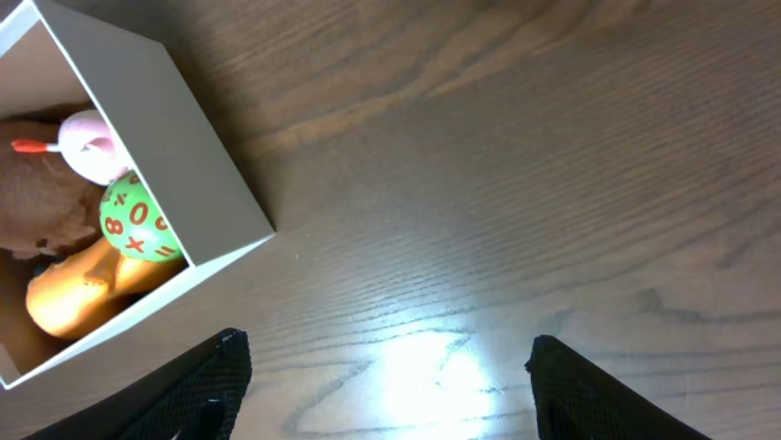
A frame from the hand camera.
Q: How much farther forward along the approach axis is the green ball located at (x=137, y=231) than the fingertips? Tell me briefly.
A: Approx. 142 mm.
Q: What's the depth of the brown plush located at (x=50, y=199) in this frame? Tell me briefly.
A: 293 mm.
Q: how far ahead along the gripper direction is the pink toy located at (x=93, y=152)
Tell me briefly.
A: About 207 mm.
Q: Check whether the yellow toy located at (x=71, y=292) lies right of the TCP.
A: no
Q: With respect to the gripper, is the pink toy located at (x=93, y=152) located on the left or on the right? Tell me briefly.
A: The answer is left.
